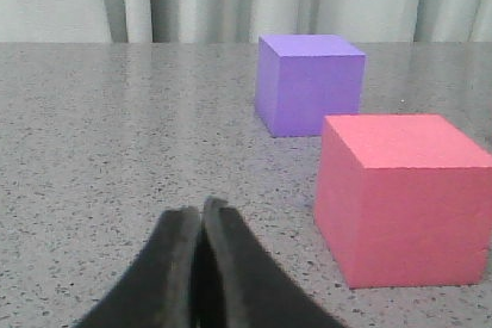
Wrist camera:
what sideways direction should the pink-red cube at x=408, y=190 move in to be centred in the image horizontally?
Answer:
Left
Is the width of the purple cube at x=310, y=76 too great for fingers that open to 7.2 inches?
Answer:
No
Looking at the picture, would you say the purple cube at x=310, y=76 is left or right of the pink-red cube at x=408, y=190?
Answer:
Left
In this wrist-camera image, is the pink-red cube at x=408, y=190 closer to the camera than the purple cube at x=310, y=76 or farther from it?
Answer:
Closer
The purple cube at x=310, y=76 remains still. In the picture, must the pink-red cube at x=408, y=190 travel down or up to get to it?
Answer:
Up
